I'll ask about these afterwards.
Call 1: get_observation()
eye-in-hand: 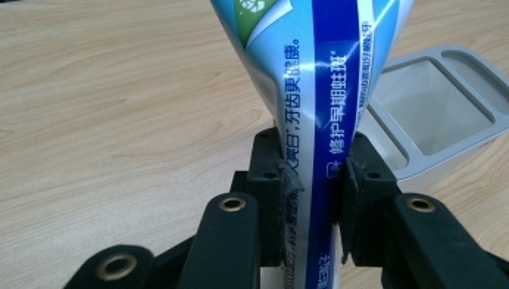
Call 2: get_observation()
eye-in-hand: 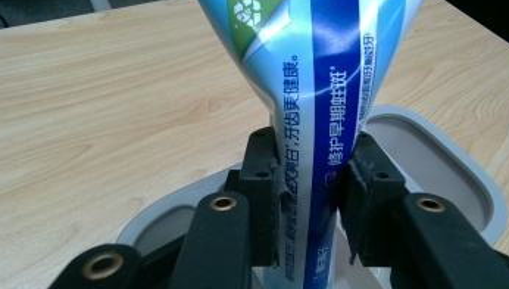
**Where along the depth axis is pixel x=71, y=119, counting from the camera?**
Somewhere near 27.2 cm.

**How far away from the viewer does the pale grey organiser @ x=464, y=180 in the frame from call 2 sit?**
Its depth is about 14.0 cm.

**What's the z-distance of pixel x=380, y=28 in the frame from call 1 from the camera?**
I'd estimate 7.3 cm.

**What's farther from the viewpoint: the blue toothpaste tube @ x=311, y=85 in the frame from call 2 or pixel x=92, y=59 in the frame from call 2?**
Pixel x=92, y=59 in the frame from call 2 sits farther back.

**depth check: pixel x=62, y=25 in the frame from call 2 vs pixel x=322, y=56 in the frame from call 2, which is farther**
Pixel x=62, y=25 in the frame from call 2 is farther.

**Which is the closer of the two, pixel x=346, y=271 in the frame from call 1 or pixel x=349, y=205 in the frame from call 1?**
Pixel x=349, y=205 in the frame from call 1 is nearer the lens.

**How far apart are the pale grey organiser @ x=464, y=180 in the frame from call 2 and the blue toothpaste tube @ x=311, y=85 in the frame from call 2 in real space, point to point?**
11.0 cm or so.

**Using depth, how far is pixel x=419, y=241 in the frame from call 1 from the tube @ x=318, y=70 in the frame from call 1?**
Straight line: 4.2 cm.

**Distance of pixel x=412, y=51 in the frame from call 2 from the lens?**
Estimated at 37.9 cm.

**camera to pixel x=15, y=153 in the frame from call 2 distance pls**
About 24.8 cm.

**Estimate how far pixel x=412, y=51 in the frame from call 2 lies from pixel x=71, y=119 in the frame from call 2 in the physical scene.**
They're about 37.4 cm apart.

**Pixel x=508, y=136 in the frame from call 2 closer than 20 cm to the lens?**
Nope.

